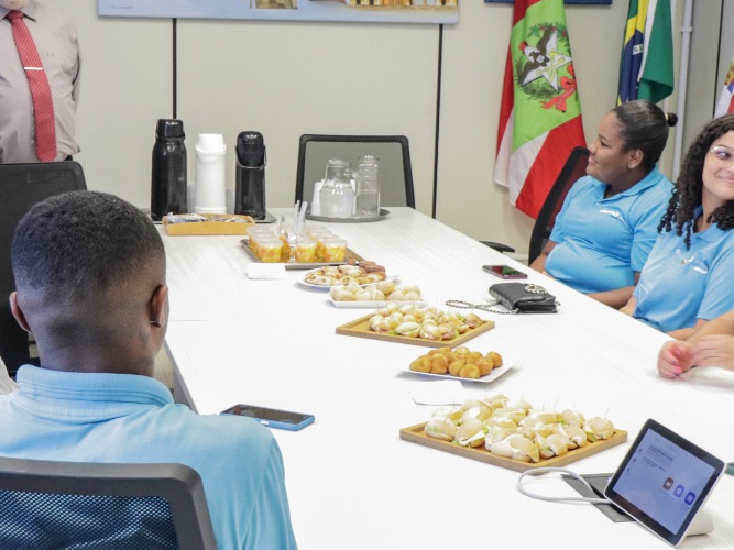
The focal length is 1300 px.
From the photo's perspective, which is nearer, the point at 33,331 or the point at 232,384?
the point at 33,331

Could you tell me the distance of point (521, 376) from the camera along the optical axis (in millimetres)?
2634

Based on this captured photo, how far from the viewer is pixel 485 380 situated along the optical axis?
8.30 ft

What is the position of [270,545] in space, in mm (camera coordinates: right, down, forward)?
(-102, 283, 1348)

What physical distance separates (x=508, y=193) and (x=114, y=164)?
5.86ft

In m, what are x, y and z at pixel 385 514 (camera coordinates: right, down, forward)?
(0.03, 0.34, 1.84)

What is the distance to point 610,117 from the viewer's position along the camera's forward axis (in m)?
4.03

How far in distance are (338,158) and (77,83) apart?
108 cm

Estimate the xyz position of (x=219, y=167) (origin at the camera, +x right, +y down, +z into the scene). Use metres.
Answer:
(-0.54, -0.39, 4.75)

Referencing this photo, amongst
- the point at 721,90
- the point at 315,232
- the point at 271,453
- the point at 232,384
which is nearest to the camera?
the point at 271,453

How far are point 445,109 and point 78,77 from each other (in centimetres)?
181

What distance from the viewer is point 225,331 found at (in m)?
2.96

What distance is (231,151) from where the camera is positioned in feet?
18.6

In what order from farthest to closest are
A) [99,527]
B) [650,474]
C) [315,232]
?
[315,232] → [650,474] → [99,527]

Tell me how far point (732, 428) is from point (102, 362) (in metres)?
1.34

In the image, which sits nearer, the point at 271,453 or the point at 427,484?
the point at 271,453

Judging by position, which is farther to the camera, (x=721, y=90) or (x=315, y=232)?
(x=721, y=90)

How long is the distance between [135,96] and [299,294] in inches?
94.0

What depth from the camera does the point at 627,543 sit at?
178 centimetres

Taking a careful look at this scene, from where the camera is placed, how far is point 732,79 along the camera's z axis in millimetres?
5284

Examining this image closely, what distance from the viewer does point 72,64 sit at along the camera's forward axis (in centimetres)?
453

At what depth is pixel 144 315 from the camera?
4.66ft

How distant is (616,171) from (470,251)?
53 cm
